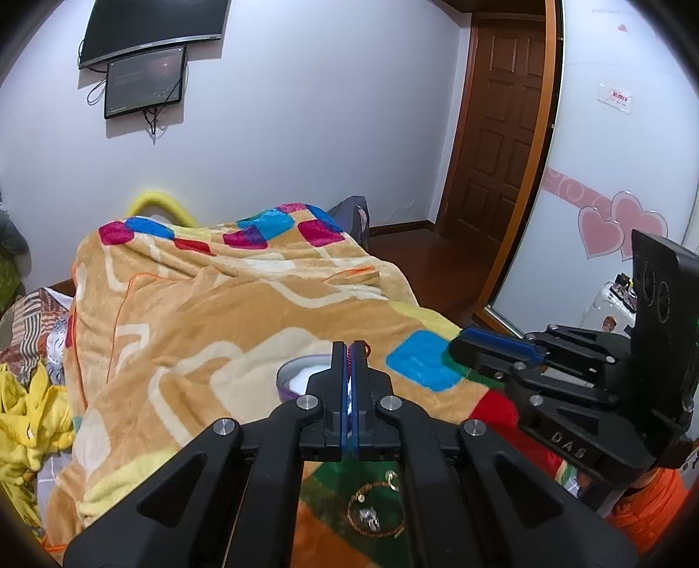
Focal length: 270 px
Please verify whether the lens is less than 0.76 m from pixel (394, 67). Format: JSON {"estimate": false}
Check whether pixel (368, 413) lies at a greater depth than pixel (180, 230). Format: JSON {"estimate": false}
camera distance: pixel (319, 191) less than pixel (373, 493)? Format: JSON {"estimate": false}
